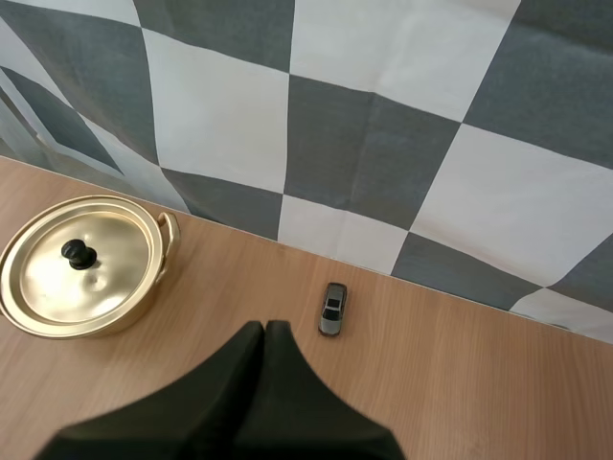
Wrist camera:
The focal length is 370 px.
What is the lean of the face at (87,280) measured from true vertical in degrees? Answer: 83
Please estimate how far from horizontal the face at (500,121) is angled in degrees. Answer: 86
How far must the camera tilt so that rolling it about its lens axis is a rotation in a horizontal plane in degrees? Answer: 31
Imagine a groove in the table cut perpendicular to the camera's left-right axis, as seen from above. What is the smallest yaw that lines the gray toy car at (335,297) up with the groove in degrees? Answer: 8
